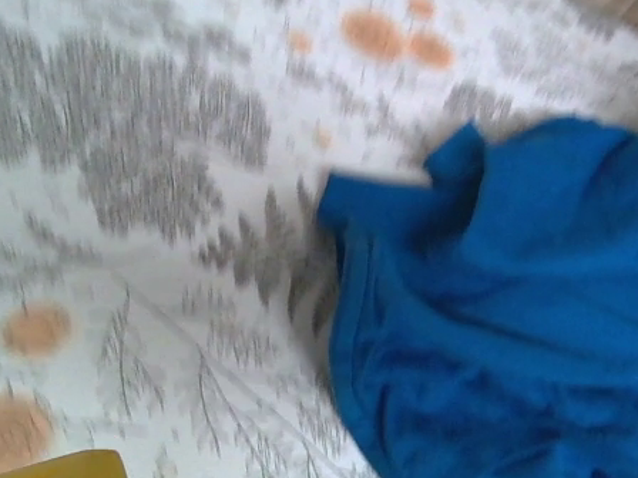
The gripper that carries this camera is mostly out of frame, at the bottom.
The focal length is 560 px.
L/R of the blue cloth near (537, 299) w.r.t. gripper: right
the blue cloth near (537, 299) offset from fingertips along pointing direction: 171 mm
